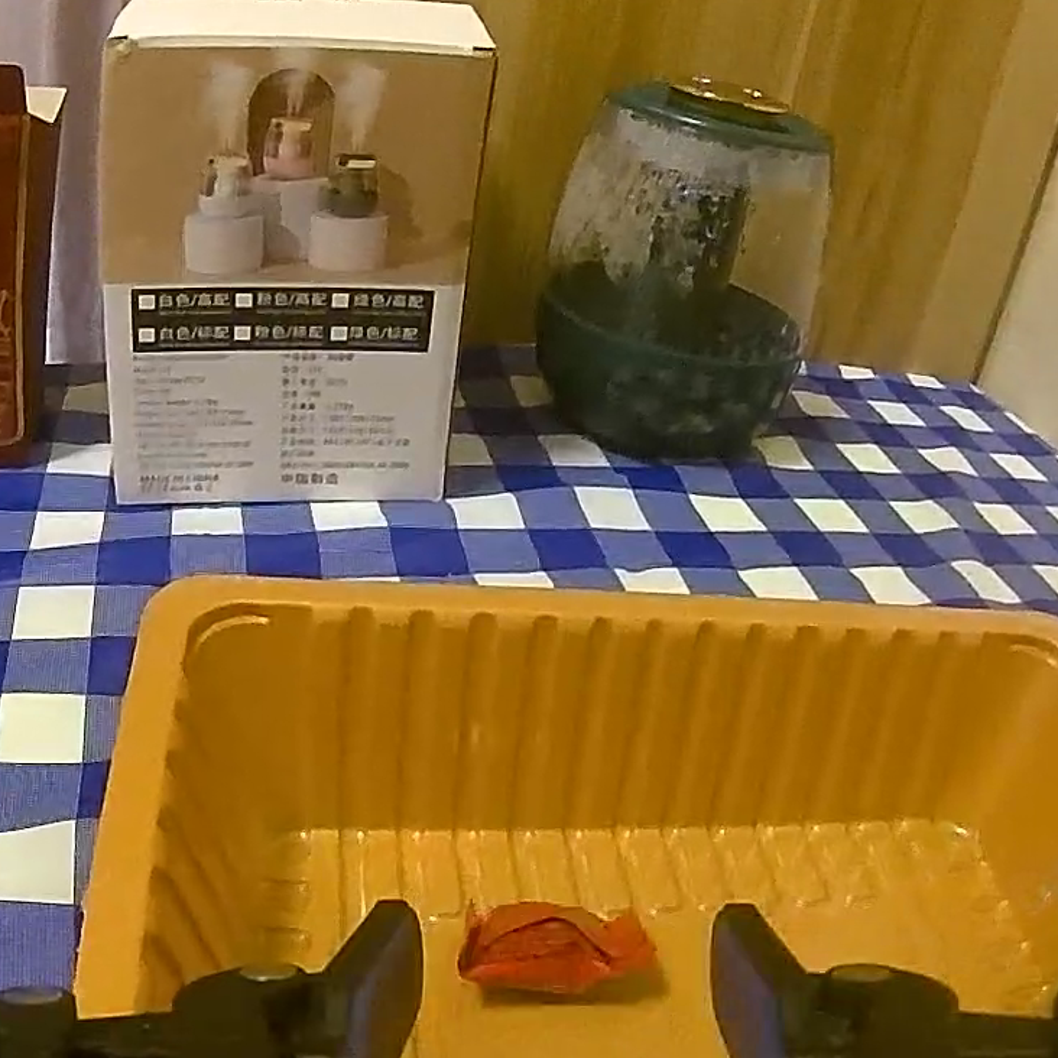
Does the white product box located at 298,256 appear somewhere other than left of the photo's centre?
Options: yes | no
no
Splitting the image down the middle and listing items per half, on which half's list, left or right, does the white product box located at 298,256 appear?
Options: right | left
left
